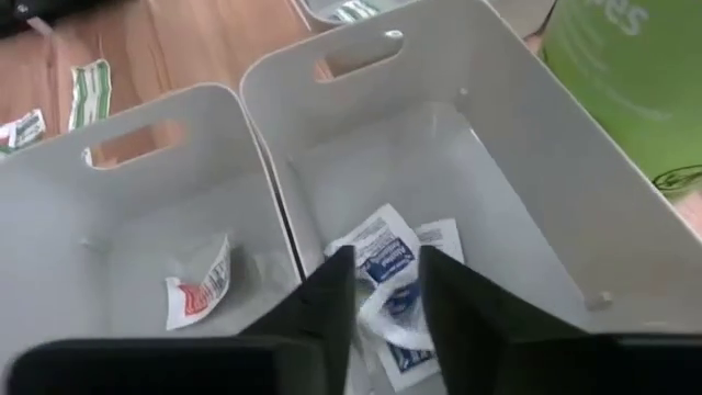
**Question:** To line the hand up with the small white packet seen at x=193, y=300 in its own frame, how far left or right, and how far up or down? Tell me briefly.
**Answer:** Move the gripper 110 mm left and 76 mm down.

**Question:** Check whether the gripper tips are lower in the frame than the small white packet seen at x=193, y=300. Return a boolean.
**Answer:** False.

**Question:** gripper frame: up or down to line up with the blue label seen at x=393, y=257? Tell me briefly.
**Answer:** You'd move down.

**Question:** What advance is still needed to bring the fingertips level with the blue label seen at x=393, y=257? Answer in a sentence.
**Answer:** The forward distance from the fingertips along the gripper's pointing direction to the blue label seen at x=393, y=257 is 77 mm.

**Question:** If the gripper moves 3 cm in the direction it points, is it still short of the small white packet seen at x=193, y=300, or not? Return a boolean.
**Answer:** True

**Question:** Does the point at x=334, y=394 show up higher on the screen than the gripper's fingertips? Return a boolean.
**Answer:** False.

